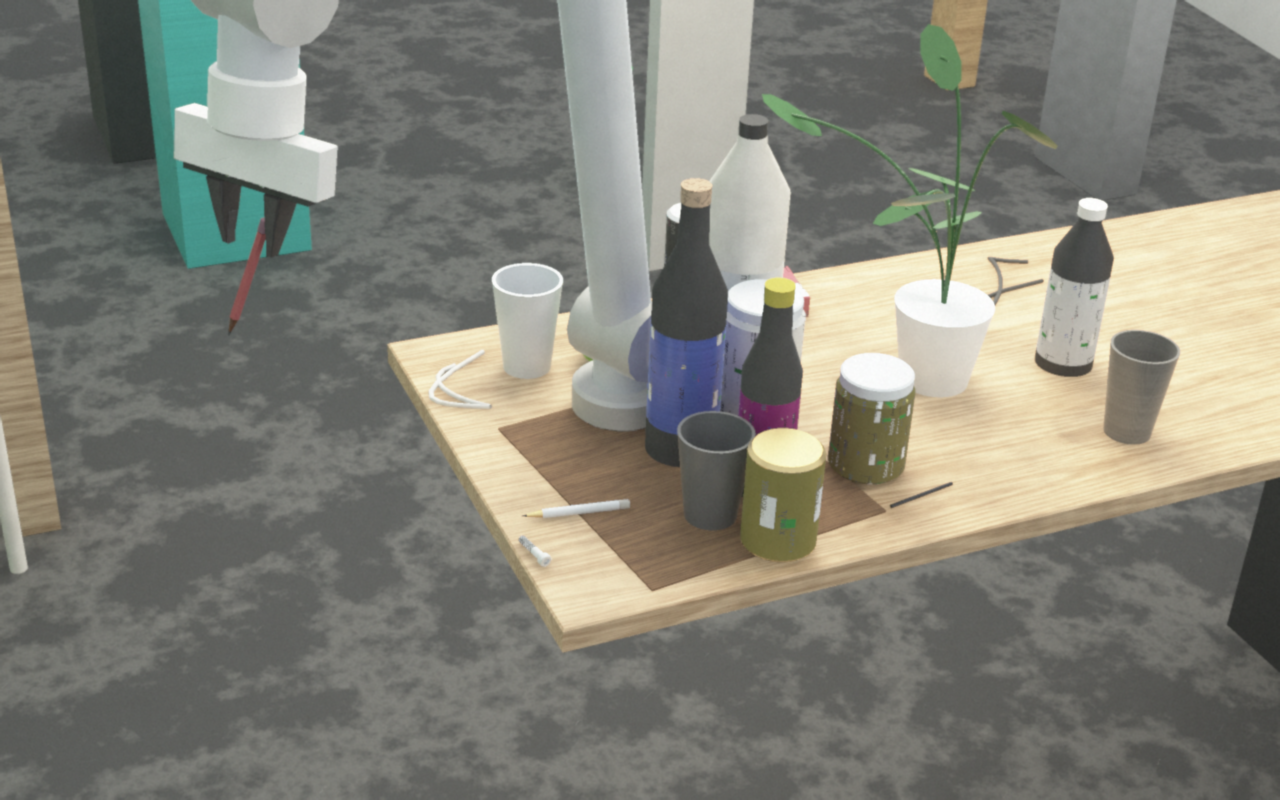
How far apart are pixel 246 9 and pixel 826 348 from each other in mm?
928

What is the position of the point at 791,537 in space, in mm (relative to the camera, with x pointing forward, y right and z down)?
(1667, 143, 130)

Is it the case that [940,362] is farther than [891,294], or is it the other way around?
[891,294]

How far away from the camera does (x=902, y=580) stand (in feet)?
9.972

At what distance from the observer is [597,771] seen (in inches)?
102.84

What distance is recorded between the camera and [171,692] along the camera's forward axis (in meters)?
2.725

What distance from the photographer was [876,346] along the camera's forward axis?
2.056 meters

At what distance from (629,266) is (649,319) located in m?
0.066

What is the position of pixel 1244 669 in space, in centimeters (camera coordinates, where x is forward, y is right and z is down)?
(287.0, 98.4, 43.8)

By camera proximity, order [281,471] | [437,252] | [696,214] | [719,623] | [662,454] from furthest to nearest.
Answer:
[437,252], [281,471], [719,623], [662,454], [696,214]

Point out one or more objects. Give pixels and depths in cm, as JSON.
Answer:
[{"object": "jar", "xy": [871, 418], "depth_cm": 175.7}]

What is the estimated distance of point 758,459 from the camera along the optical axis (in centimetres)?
164.0

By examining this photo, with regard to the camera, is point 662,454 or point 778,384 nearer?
point 778,384

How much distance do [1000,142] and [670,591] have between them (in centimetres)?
331.1

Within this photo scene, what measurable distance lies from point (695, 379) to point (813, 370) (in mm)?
277

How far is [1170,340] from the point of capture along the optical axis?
6.144ft

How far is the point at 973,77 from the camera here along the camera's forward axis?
5.019m

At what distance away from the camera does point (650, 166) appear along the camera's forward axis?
386.6cm
